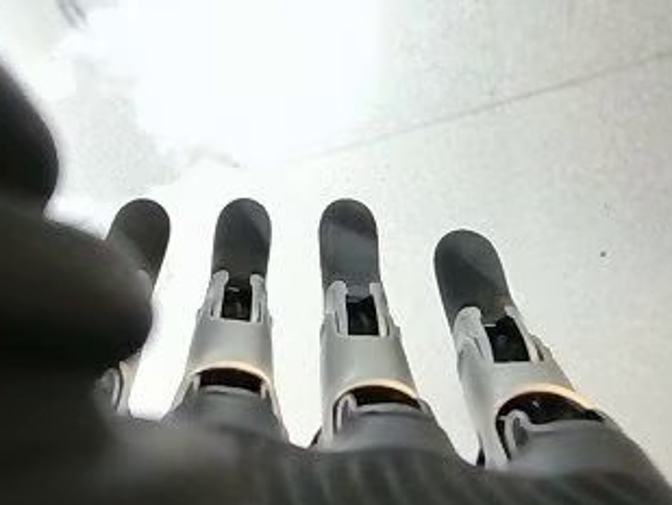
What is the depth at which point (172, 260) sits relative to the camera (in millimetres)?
589

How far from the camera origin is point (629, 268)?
0.703m

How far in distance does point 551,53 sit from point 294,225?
26.8 centimetres

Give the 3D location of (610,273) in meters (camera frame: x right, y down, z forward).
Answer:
(0.267, 0.018, 0.699)

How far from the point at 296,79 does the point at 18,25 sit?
23.3 centimetres

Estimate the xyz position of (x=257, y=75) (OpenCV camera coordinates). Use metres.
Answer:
(-0.066, -0.152, 0.539)

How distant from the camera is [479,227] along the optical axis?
2.118ft

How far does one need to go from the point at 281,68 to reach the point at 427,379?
1.174ft

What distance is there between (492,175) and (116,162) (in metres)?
0.344

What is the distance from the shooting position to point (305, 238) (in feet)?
2.001

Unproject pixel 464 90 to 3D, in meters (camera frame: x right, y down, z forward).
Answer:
(0.111, -0.143, 0.585)

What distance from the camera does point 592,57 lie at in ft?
1.972

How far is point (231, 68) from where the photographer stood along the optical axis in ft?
1.749

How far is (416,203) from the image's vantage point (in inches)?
24.40

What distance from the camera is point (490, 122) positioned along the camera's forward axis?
60.3 cm

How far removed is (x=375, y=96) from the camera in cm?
56.9
